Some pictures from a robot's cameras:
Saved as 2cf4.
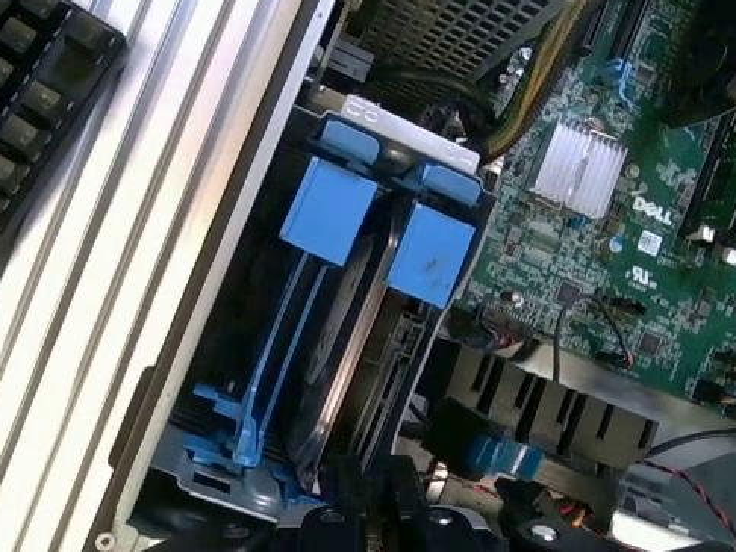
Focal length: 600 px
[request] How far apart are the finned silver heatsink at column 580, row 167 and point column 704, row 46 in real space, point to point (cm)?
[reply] 8.3 centimetres.
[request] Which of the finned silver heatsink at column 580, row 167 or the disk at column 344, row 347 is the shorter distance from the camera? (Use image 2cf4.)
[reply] The disk.
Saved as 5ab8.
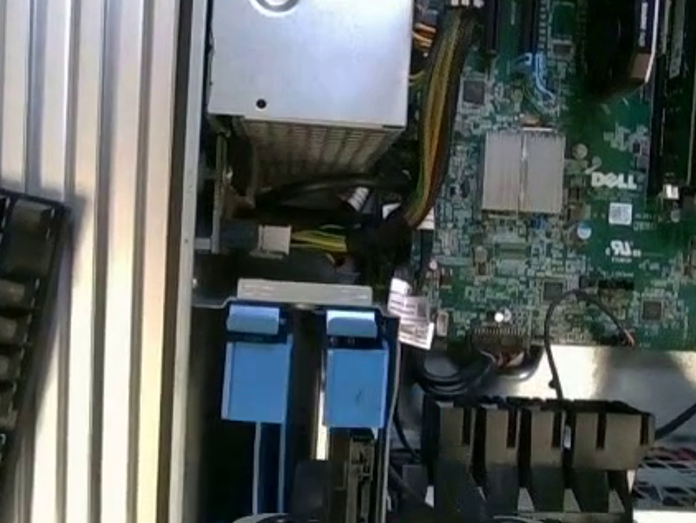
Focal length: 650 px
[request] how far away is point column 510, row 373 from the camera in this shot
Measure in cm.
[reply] 37.7 centimetres.
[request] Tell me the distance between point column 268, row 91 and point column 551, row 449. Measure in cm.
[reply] 19.7 centimetres.
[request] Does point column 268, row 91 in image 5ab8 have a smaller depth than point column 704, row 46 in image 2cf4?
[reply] Yes.
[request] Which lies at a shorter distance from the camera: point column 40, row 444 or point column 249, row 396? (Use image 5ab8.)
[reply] Point column 249, row 396.
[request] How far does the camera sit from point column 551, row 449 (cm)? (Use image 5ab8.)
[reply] 28.7 centimetres.
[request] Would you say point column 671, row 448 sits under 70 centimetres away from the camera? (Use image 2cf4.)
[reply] Yes.
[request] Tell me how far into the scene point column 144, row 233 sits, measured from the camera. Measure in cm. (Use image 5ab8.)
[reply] 36.7 centimetres.
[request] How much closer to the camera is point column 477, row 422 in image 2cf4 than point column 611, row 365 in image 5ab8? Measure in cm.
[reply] 16.6 centimetres.
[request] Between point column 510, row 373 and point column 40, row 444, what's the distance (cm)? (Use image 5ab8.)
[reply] 27.4 centimetres.
